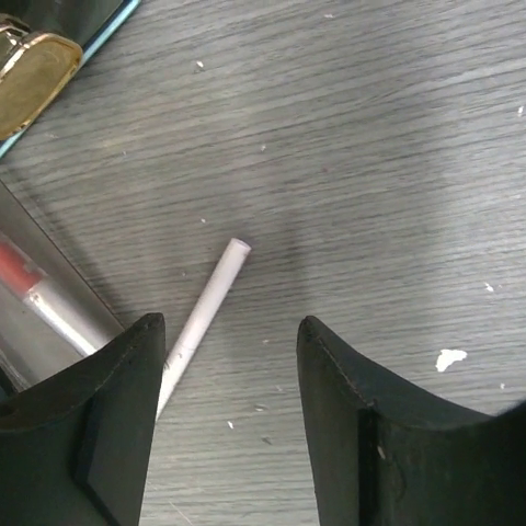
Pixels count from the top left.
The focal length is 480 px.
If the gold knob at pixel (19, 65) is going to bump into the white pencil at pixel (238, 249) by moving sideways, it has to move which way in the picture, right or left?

right

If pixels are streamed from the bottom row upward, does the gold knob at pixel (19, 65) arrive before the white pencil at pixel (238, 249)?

no

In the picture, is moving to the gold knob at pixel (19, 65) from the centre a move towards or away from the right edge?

away from

